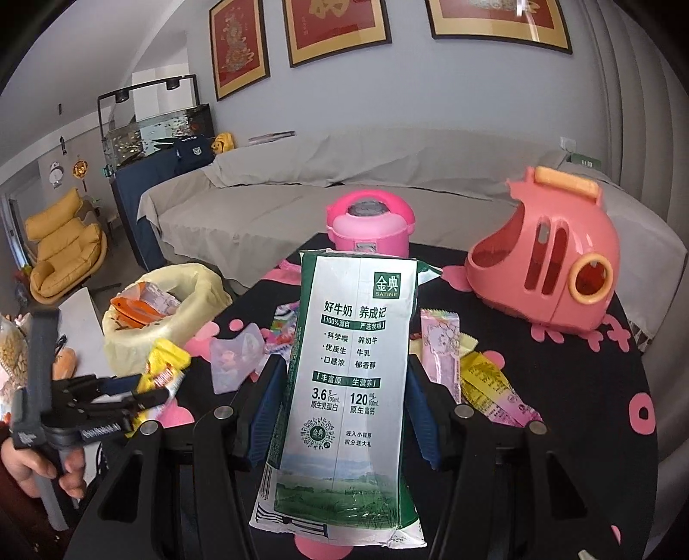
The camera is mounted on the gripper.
[INFO] camera distance the point at x=315, y=177 minus the point at x=439, y=386: 122.2cm
[INFO] the grey sofa seen at x=388, y=172 camera distance: 109.1cm
[INFO] 3D dist the grey sofa seen at x=388, y=172 to the point at x=315, y=177: 41.9cm
[INFO] depth to the point at x=513, y=303: 25.6cm
